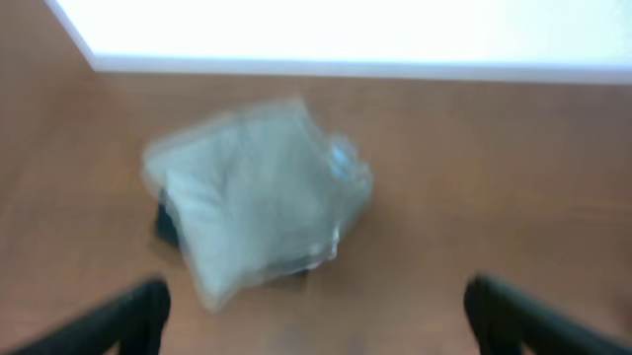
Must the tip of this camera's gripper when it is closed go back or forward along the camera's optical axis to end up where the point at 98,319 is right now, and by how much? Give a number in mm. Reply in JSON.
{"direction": "back", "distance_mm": 30}

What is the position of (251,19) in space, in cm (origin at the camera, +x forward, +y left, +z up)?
(63.5, 13.2, 31.6)

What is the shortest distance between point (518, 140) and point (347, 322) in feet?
1.60

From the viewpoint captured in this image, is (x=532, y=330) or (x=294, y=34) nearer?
(x=532, y=330)

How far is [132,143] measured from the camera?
25.00 inches

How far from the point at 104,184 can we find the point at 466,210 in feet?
2.12

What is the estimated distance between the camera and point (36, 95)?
2.022 feet

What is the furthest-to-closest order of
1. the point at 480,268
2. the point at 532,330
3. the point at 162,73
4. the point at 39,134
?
the point at 162,73 > the point at 39,134 > the point at 480,268 > the point at 532,330

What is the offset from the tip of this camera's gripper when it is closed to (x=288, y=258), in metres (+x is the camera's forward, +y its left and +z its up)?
(0.322, 0.037, -0.072)

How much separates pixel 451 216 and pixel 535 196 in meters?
0.16

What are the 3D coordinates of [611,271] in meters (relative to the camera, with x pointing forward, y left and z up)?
(0.487, -0.451, -0.144)

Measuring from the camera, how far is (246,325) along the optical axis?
1.477 feet

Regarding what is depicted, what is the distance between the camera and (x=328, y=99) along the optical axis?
2.291ft

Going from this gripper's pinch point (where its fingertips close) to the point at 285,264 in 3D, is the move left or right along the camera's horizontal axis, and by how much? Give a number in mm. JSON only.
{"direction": "left", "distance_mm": 41}

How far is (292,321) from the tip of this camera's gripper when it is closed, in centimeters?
39.8

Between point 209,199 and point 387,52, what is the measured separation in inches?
19.58

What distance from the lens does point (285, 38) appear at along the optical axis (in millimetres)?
670

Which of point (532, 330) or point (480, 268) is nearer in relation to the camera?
point (532, 330)

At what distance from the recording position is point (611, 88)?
2.332ft

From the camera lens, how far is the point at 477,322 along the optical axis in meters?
0.09

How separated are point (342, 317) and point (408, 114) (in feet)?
1.39

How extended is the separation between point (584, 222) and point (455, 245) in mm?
229

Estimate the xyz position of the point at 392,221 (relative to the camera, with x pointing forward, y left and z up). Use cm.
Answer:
(53.7, -12.5, -7.3)

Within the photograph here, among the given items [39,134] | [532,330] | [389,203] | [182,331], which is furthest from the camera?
[39,134]

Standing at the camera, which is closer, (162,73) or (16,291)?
(16,291)

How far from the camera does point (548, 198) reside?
558 mm

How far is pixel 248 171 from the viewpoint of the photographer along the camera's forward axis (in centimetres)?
45.5
